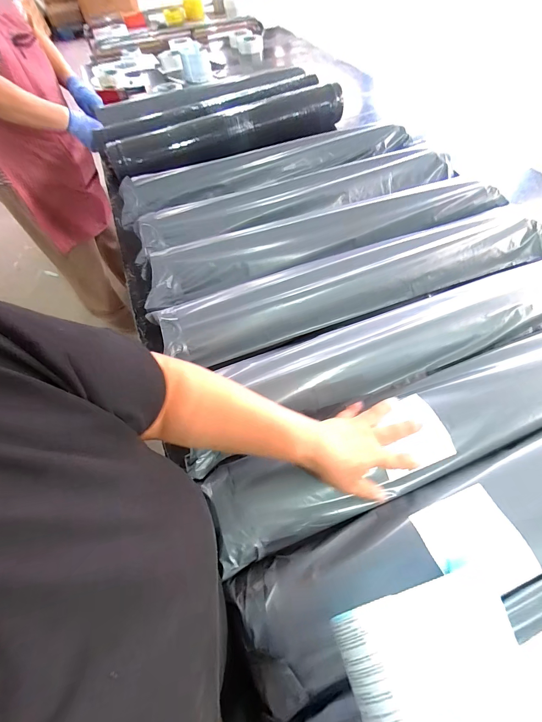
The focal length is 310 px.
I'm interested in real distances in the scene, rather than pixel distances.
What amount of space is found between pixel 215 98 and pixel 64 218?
817 mm

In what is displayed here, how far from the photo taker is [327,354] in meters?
0.475

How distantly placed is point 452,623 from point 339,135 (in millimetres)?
990

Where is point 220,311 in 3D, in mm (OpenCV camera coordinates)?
(-91, -88, 546)

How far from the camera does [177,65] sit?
5.146 feet

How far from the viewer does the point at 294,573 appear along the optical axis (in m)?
0.356

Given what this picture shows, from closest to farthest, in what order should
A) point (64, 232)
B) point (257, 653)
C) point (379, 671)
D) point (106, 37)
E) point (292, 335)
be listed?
point (379, 671) < point (257, 653) < point (292, 335) < point (64, 232) < point (106, 37)

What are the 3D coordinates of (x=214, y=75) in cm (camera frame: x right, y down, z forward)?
(-27.5, -139.9, 149.3)

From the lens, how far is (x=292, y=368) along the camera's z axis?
467 millimetres

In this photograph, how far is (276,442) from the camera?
34.8 centimetres

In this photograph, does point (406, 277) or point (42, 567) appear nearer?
point (42, 567)

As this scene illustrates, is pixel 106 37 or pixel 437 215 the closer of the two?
pixel 437 215

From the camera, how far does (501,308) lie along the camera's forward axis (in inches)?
20.01

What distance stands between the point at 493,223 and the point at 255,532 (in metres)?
0.710

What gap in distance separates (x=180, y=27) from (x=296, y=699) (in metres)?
2.573

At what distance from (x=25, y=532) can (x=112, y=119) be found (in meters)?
1.274

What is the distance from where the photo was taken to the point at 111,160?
97.8 cm

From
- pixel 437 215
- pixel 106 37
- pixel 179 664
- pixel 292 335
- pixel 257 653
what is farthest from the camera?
pixel 106 37

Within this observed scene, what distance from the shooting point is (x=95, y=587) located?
0.158 m

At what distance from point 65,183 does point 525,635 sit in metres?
1.766

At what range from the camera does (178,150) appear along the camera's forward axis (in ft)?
3.157

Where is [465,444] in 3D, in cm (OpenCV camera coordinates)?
(26.6, 11.4, 41.9)

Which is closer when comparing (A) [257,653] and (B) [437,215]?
(A) [257,653]
